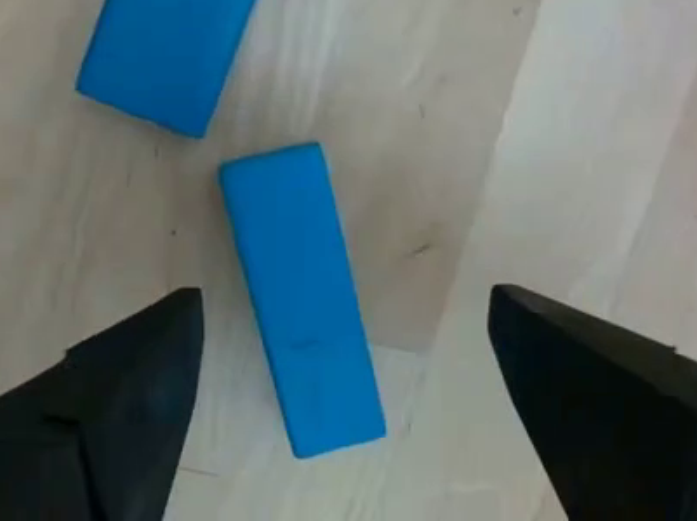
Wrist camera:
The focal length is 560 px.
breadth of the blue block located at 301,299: 24 millimetres.
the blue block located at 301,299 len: 73 millimetres.
